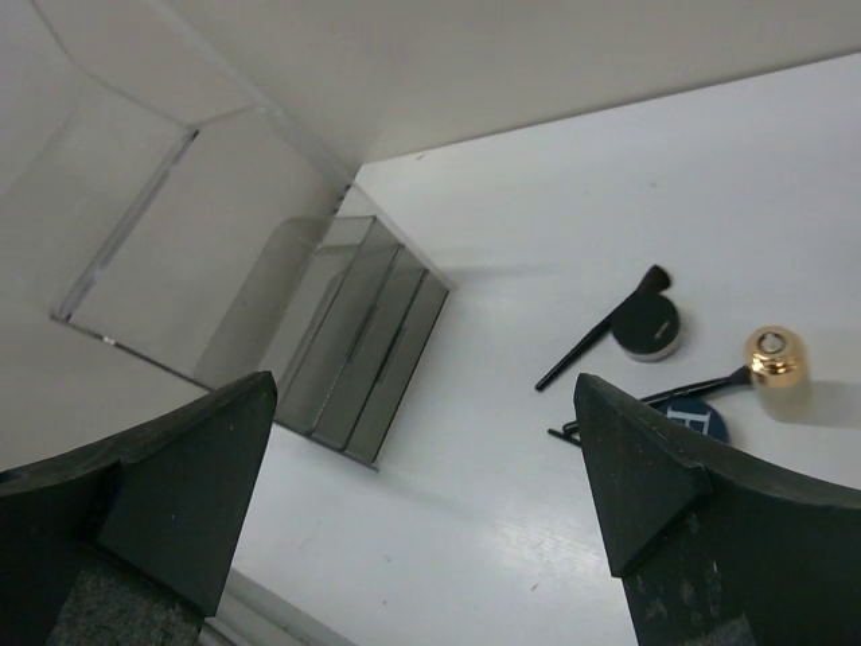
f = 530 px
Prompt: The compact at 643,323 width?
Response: 6.7 cm

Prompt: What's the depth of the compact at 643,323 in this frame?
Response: 49.1 cm

